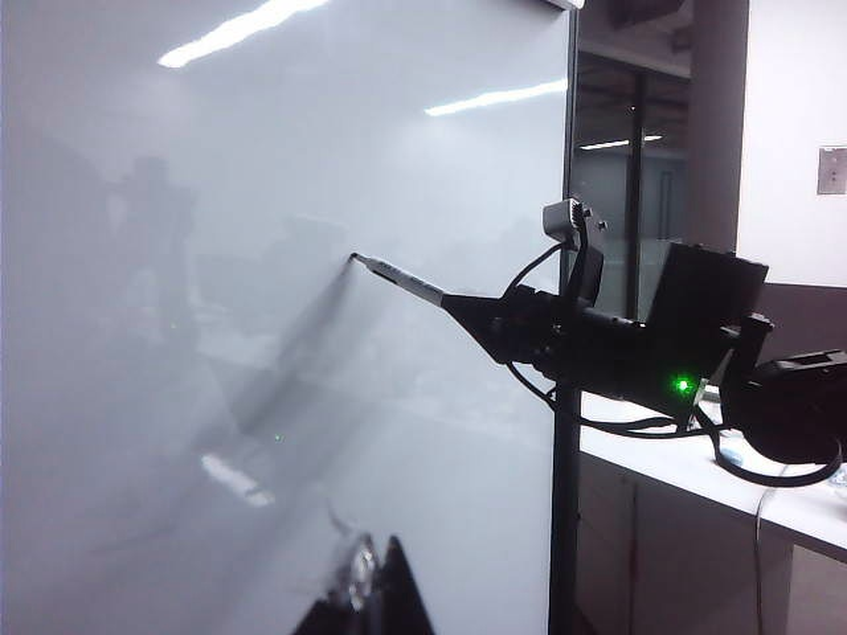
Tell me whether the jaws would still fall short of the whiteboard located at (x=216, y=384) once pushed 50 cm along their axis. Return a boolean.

false

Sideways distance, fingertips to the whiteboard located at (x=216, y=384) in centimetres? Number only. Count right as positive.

-16.8

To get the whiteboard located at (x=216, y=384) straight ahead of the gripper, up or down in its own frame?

down

